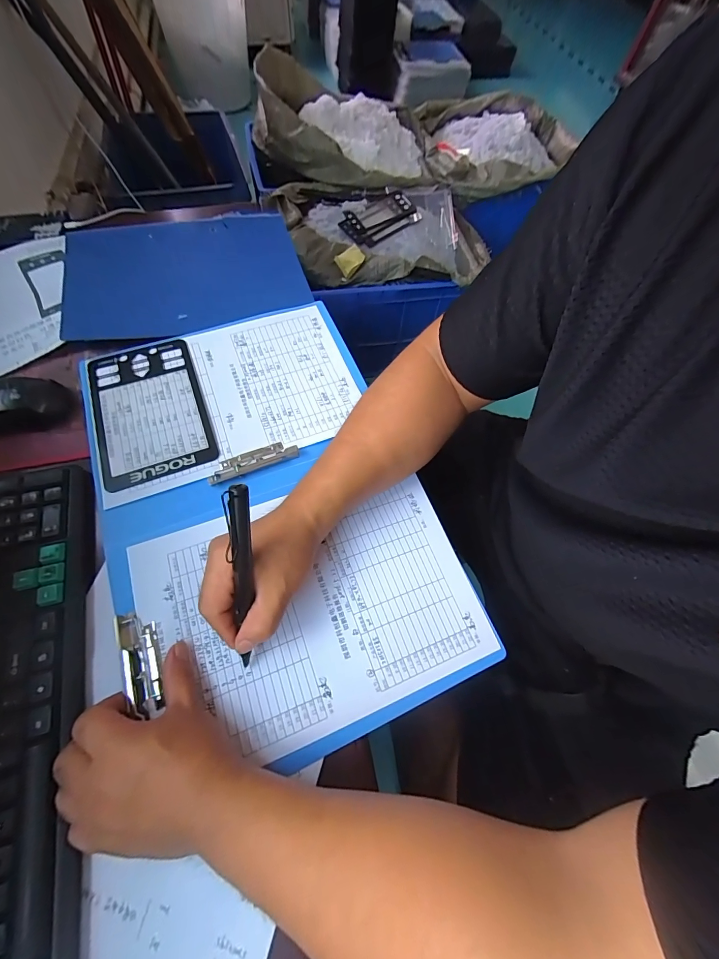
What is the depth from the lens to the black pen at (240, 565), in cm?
27.9
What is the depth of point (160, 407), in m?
0.428
